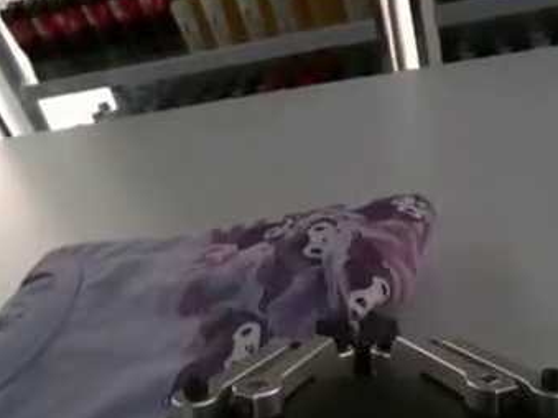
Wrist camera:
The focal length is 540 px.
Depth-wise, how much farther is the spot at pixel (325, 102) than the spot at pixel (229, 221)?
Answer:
15.1 cm
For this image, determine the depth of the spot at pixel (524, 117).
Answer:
40.1 cm
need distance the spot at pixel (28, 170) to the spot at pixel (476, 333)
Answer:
53.1 cm
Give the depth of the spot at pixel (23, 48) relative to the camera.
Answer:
133.1 cm
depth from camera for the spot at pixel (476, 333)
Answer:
24.5 cm
